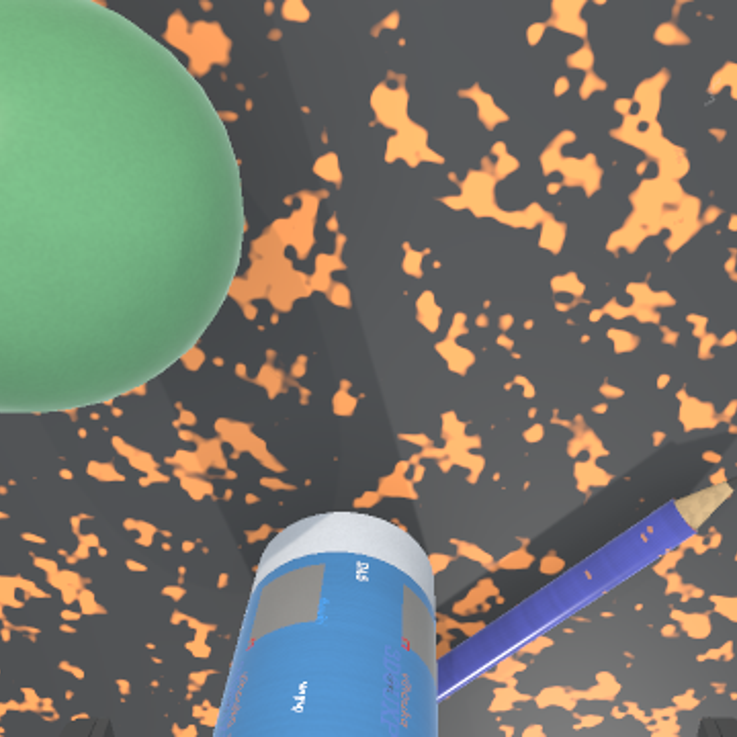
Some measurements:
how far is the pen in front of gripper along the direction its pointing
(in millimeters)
About 63 mm.
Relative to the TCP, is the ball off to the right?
no
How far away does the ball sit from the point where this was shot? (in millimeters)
About 99 mm.
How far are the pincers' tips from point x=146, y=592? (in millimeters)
Looks like 108 mm.
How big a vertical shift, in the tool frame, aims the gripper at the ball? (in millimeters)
That's 83 mm up, gripper frame.
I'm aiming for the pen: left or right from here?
Looks like right.
